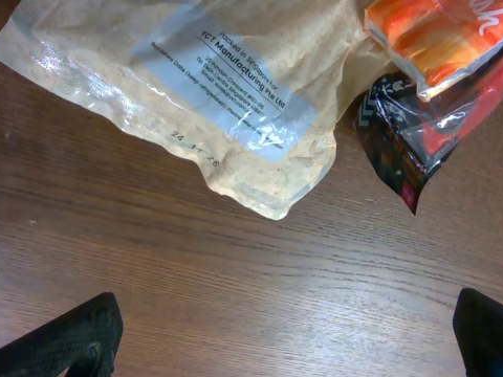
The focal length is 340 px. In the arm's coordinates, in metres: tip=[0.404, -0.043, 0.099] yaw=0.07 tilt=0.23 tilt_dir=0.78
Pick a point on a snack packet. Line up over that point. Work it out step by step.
Snack packet: at (227, 79)
Where the gripper would land: (258, 200)
Error right in the image ≈ -0.014 m
Error up in the image ≈ 0.062 m
Image right, in the arm's axes = (cos(yaw), sin(yaw)) = (cos(0.07), sin(0.07)) = (0.998, 0.070)
Image up, in the arm's axes = (-sin(yaw), cos(yaw)) = (-0.070, 0.998)
Move = error right × image right + error up × image up = -0.014 × (0.998, 0.070) + 0.062 × (-0.070, 0.998) = (-0.018, 0.061) m
Goal = tip + move = (0.404, -0.043) + (-0.018, 0.061) = (0.386, 0.018) m
Length of the move = √((-0.018)² + 0.061²) = 0.064 m
Lined up before the move (within 0.02 m)? 0.064 ≥ 0.02, so no
